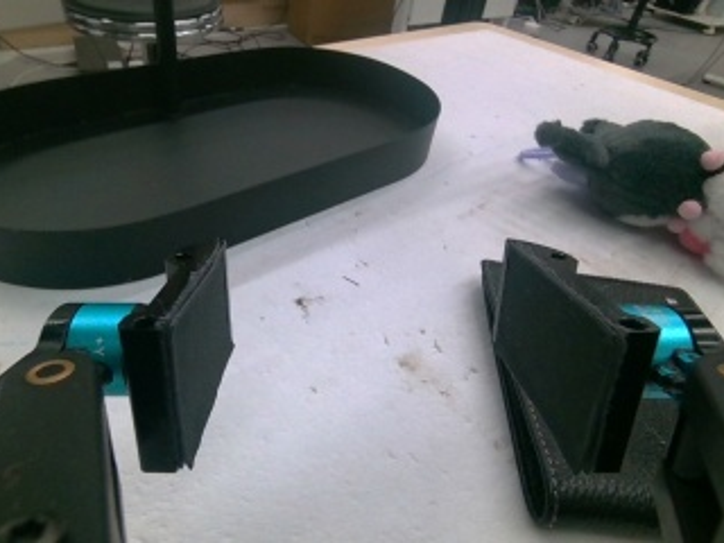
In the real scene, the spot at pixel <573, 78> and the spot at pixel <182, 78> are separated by 39 centimetres, point to point.
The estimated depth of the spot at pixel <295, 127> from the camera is 33 centimetres.
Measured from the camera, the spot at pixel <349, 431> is 17 centimetres away.
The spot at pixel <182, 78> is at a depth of 32 centimetres.
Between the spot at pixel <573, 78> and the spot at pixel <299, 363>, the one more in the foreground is the spot at pixel <299, 363>.
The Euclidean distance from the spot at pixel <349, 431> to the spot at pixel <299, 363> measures 3 centimetres.
